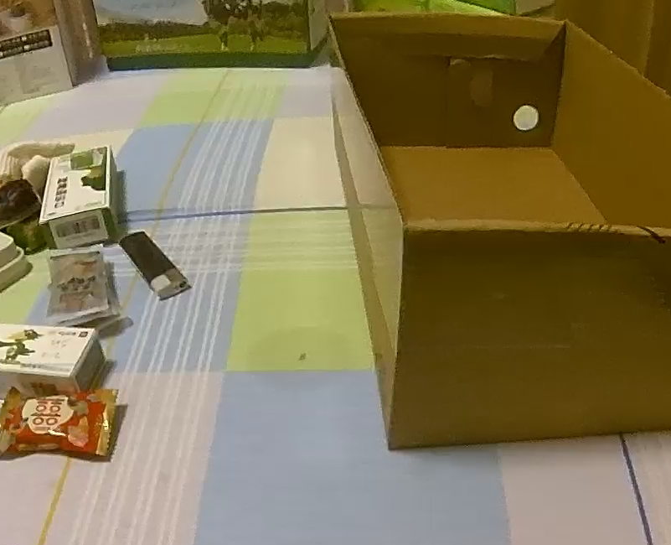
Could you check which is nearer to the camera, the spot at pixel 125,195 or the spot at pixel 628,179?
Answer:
spot at pixel 628,179
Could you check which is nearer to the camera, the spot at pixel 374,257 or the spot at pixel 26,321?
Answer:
spot at pixel 374,257
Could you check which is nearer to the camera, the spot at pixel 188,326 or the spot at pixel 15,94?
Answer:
spot at pixel 188,326
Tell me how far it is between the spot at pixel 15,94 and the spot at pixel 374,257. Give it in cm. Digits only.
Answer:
62.2
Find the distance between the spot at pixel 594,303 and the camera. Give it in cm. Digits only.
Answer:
25.3
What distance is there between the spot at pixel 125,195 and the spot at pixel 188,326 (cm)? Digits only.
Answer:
18.7
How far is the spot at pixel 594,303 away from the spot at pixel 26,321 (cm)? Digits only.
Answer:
34.6
